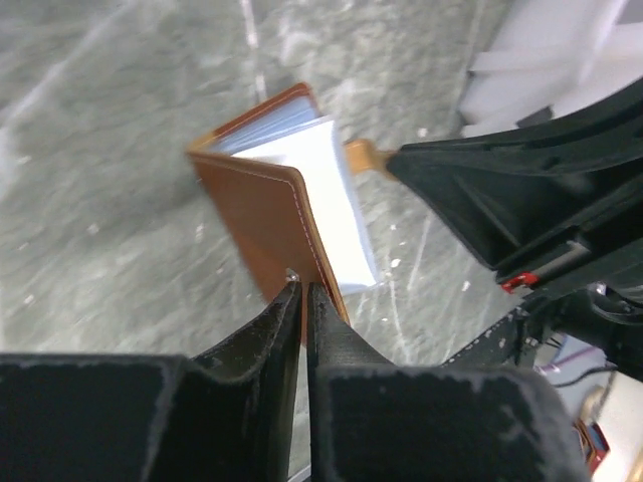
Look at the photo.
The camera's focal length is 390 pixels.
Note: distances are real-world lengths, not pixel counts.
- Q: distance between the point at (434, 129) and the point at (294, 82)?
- 0.119 metres
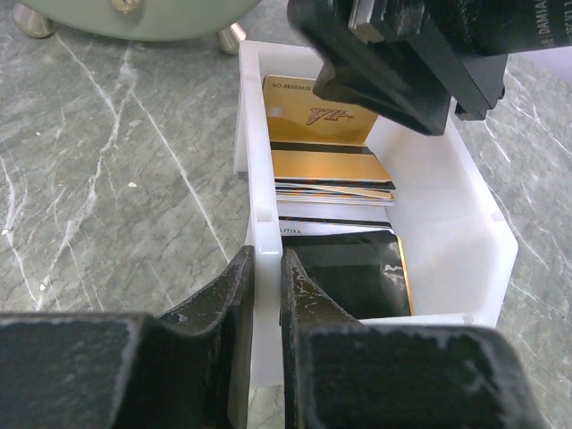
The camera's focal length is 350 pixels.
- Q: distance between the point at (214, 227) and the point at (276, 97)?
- 0.093 metres
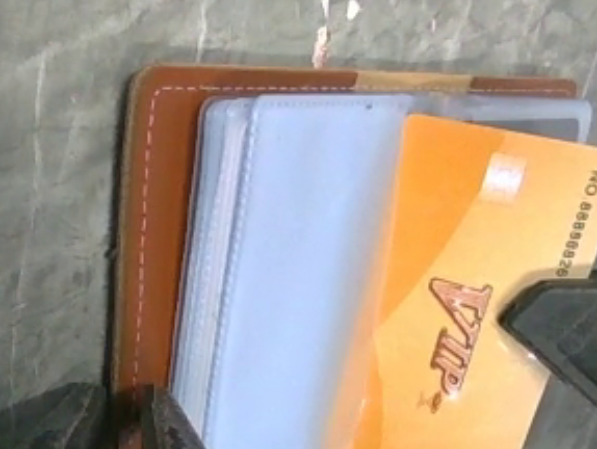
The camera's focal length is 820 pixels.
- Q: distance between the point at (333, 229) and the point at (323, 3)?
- 0.045 metres
